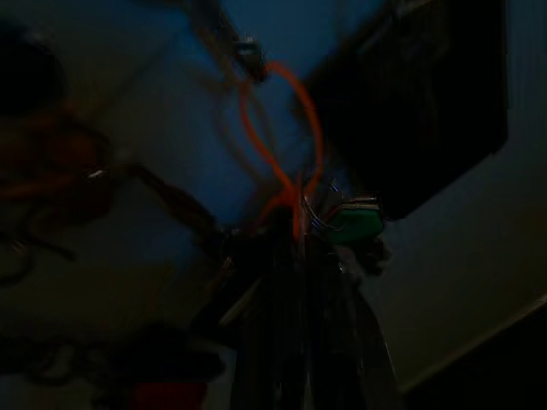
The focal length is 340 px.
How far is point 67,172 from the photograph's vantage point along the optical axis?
8.5cm

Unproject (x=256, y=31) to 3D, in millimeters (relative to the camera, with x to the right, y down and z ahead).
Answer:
(-4, -44, 85)

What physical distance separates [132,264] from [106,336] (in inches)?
1.36

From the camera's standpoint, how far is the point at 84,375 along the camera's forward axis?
0.128 meters

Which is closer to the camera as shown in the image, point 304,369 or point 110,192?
point 304,369

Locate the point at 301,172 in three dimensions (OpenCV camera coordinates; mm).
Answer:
(10, -11, 114)

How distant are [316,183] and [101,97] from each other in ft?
0.221

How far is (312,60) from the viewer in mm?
93

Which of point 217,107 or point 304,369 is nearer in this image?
point 304,369

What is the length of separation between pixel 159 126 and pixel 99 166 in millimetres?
18

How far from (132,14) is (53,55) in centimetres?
1.9

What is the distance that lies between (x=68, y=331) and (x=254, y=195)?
0.259ft

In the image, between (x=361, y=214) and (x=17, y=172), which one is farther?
(x=361, y=214)

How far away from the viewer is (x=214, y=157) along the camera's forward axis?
0.101 metres

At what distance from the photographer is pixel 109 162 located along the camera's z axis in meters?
0.089

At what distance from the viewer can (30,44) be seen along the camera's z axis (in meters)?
0.070

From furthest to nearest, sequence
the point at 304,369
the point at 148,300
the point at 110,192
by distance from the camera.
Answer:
the point at 148,300, the point at 110,192, the point at 304,369

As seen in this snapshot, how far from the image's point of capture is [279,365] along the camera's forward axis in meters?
0.067

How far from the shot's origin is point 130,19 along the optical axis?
0.075m

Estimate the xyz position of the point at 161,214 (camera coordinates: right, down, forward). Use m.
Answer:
(-0.034, 0.003, 0.104)

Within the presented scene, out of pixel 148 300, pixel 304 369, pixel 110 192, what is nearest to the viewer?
pixel 304 369

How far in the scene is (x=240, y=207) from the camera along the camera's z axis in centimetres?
11.4
